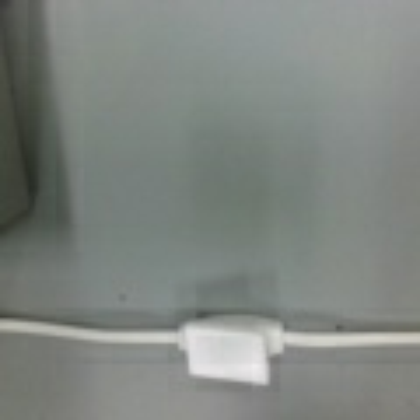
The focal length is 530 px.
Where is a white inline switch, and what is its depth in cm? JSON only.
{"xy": [236, 348], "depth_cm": 28.0}
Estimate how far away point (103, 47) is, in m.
0.26
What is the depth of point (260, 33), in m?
0.26
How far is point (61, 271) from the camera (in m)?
0.30
